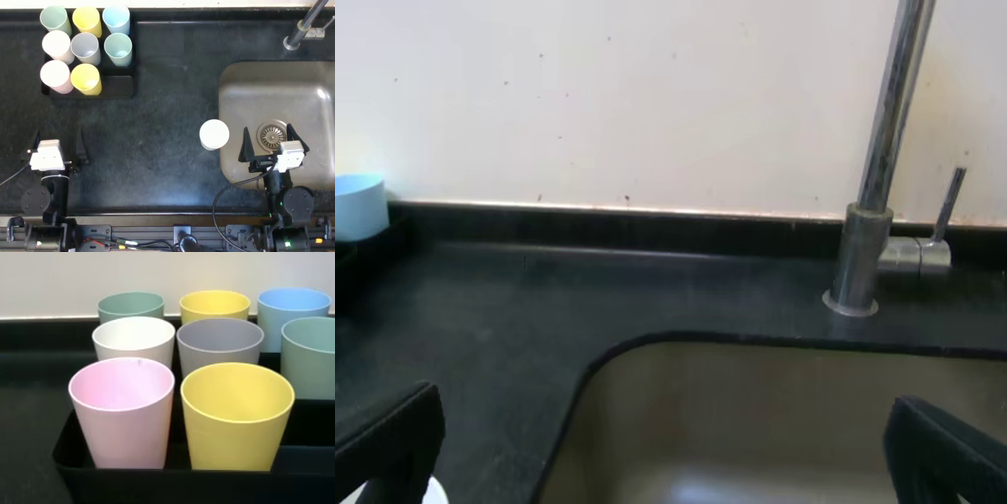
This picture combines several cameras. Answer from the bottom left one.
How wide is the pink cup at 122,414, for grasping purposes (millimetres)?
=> 68 millimetres
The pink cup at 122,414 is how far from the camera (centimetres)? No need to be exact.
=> 25 centimetres
